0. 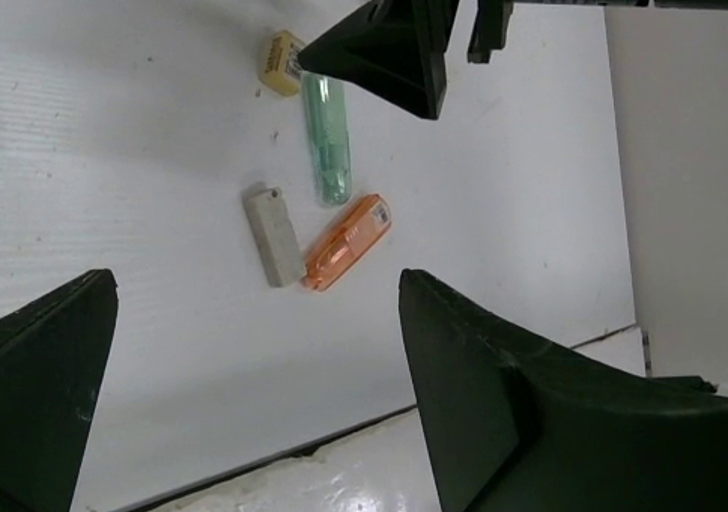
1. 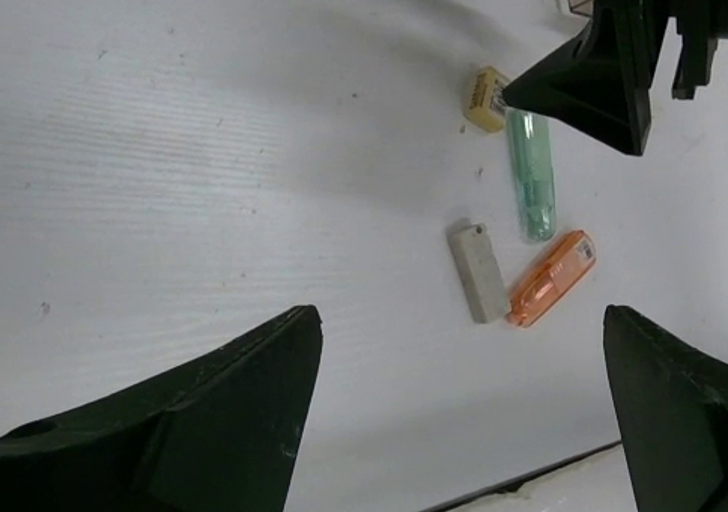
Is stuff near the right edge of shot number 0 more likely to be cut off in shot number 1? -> yes
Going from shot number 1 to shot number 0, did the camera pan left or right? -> right
